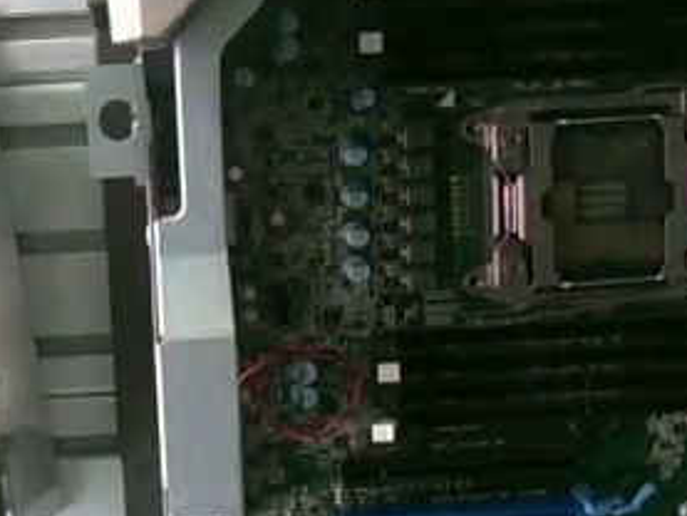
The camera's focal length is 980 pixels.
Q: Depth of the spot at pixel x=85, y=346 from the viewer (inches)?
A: about 14.1 in
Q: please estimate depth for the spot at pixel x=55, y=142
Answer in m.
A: about 0.350 m
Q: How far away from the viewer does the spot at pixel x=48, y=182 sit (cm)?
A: about 35.1 cm
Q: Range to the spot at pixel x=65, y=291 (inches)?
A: about 14.0 in
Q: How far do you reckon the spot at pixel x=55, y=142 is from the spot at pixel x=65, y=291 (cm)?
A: about 5.5 cm
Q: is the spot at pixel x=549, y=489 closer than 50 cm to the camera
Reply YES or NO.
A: YES
